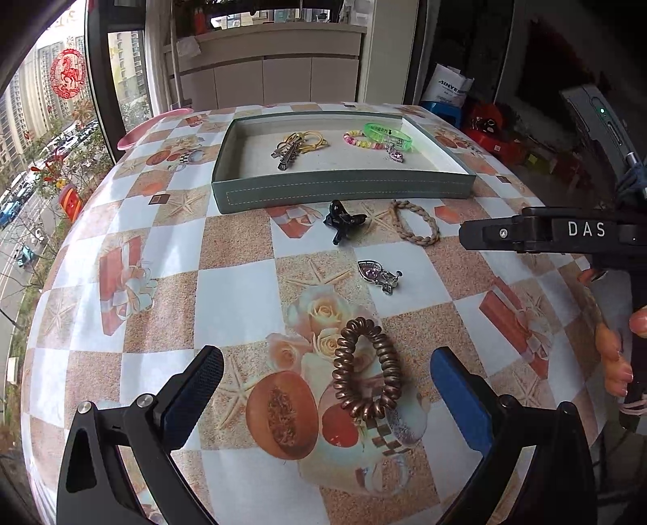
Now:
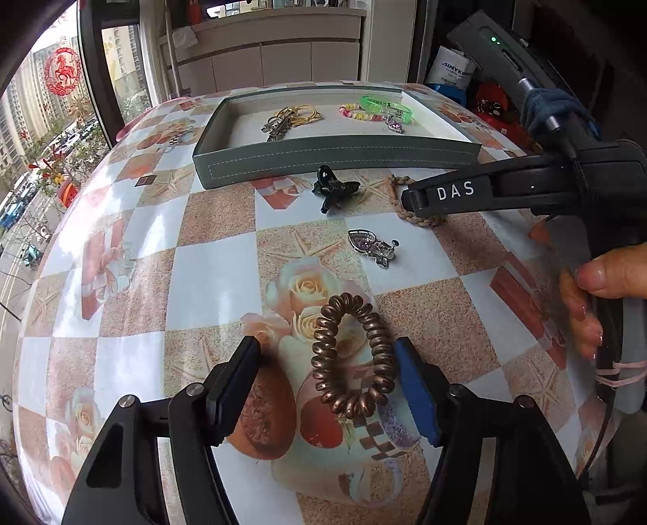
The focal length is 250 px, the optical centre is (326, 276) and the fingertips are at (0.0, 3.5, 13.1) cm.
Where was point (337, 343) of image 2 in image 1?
[354, 359]
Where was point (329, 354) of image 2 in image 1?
[347, 368]
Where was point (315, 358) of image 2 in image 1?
[335, 371]
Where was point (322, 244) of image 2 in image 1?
[334, 273]
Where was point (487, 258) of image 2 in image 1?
[477, 284]
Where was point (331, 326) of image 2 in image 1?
[349, 345]
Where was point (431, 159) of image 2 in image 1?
[430, 190]
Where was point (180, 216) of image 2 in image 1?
[199, 239]
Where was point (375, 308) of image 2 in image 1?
[382, 329]
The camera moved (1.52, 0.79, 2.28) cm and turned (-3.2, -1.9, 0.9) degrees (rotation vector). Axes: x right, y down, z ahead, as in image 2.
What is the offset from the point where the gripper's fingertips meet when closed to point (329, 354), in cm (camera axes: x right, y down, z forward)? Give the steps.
Same point in image 1: (347, 368)
Lens distortion: small
With the camera's turn undone = (347, 368) rotated by (3.2, 1.9, -0.9) degrees = (356, 352)
Shift in x = 356 - 329 = 27 px
Pixels from centre = 356 - 326 = 30 px
Depth = (focal length * move right - pixels from centre * move ahead) / shift = (250 * 1.52 - 30 * 2.28) / 27 = (380 - 68.4) / 27 = 311.6 / 27 = 11.5 cm
Right of the camera ≈ 0.1 cm
Down from the camera ≈ 3.8 cm
Offset = (right, down, depth) - fingertips = (0.1, 3.8, 11.5) - (0.0, 3.5, 13.1) = (0.1, 0.3, -1.6) cm
Is that point where the fingertips would close? yes
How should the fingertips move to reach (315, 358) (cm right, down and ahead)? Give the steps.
Same point in image 1: (335, 371)
Lens distortion: small
With the camera's turn undone = (335, 371) rotated by (3.2, 1.9, -0.9) degrees = (344, 355)
Shift in x = 344 - 315 = 29 px
Pixels from centre = 344 - 326 = 18 px
Depth = (focal length * move right - pixels from centre * move ahead) / shift = (250 * 1.52 - 18 * 2.28) / 29 = (380 - 41.04) / 29 = 338.96 / 29 = 11.7 cm
Right of the camera ≈ -0.5 cm
Down from the camera ≈ 4.0 cm
Offset = (right, down, depth) - fingertips = (-0.5, 4.0, 11.7) - (0.0, 3.5, 13.1) = (-0.5, 0.5, -1.4) cm
Is that point where the fingertips would close? yes
